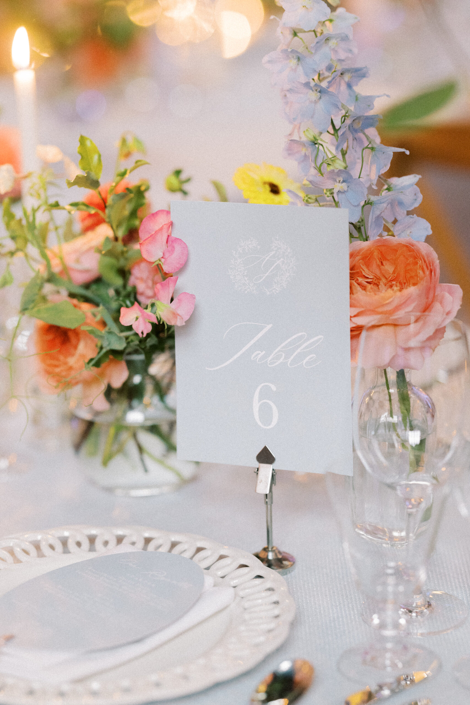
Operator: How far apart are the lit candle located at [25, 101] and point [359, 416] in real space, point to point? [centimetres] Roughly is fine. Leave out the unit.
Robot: 43
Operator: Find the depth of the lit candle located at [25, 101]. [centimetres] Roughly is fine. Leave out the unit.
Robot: 89
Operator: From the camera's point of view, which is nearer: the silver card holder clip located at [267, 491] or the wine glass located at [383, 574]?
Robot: wine glass
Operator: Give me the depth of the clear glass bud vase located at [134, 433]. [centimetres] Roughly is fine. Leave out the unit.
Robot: 83
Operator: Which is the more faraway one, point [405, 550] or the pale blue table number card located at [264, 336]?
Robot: pale blue table number card located at [264, 336]
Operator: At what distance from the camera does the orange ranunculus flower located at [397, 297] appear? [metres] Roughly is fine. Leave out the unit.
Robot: 0.65
